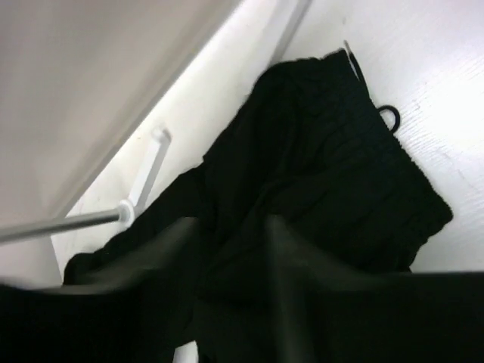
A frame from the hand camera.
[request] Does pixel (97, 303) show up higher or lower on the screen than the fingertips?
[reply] lower
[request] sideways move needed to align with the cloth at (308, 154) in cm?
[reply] right 8.2 centimetres
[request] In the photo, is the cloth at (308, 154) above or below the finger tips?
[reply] above
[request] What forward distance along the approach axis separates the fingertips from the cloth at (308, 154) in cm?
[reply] 17.2 centimetres
